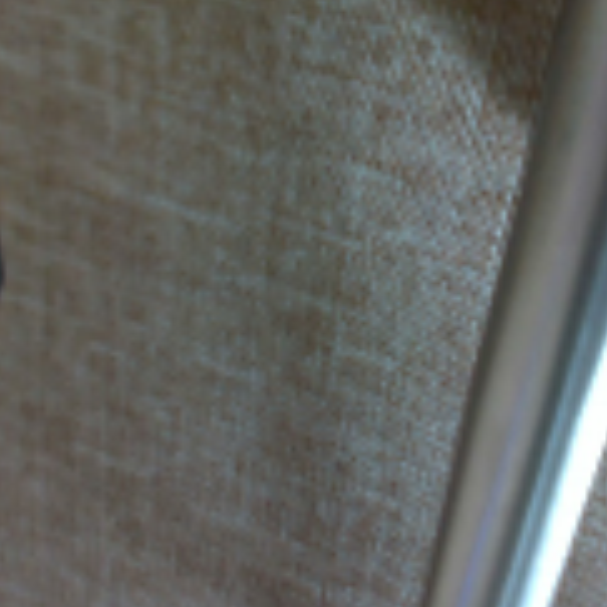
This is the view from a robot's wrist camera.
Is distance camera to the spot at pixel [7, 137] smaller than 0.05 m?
no
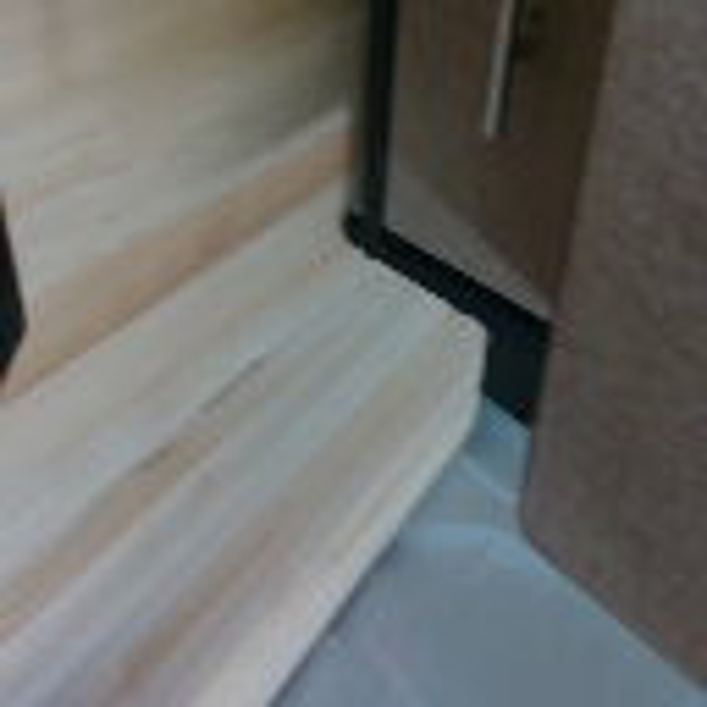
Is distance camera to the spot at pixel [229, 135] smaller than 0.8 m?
yes
